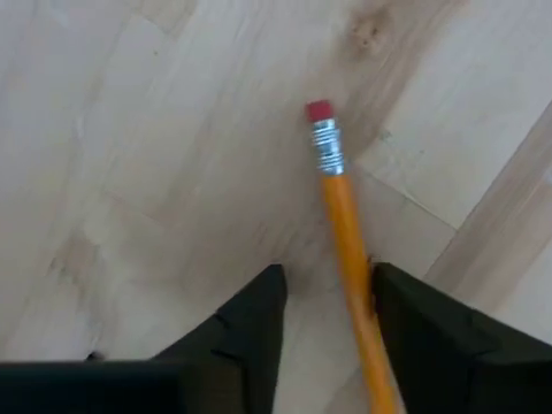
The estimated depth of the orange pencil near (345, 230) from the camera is 9 cm.
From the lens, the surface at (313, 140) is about 9 cm away.
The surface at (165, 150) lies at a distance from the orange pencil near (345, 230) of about 5 cm.
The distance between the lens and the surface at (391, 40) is 8 cm.
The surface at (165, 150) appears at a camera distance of 9 cm.
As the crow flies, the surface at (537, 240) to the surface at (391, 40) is 6 cm.
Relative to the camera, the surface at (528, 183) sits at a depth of 9 cm.
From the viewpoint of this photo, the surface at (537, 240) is 9 cm away.
